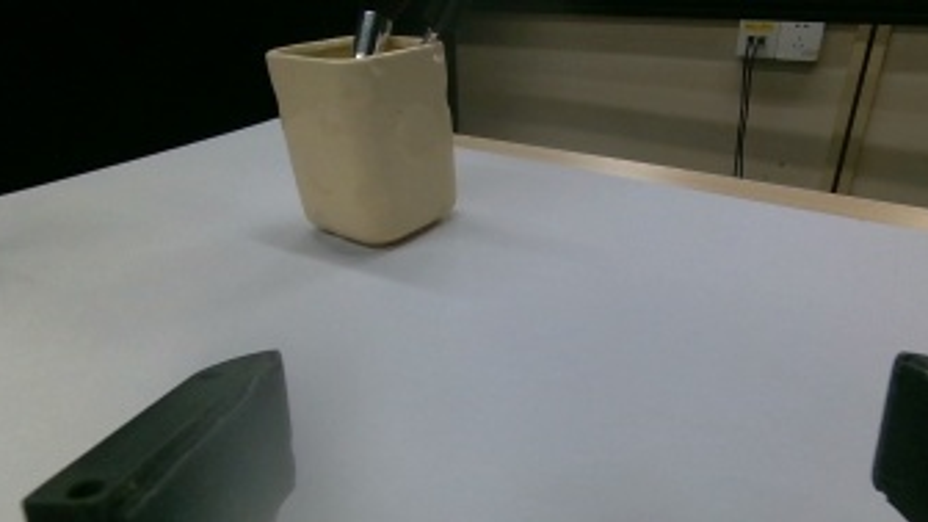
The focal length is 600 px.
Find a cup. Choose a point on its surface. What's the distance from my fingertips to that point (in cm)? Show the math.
Where the fingertips would meet: pixel (573, 377), depth ≈ 11.2 cm
Cup: pixel (365, 133), depth ≈ 32.6 cm
Forward = object depth − fingertip depth = 32.6 − 11.2 = 21.4 cm
Right of the fingertips ≈ -9.6 cm
Down from the fingertips ≈ -11.7 cm
Distance = √(forward² + right² + down²) = √(21.4² + (-9.6)² + (-11.7)²) = 26.2 cm
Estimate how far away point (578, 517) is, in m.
0.195
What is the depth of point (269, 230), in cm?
40.0
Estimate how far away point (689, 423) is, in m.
0.229
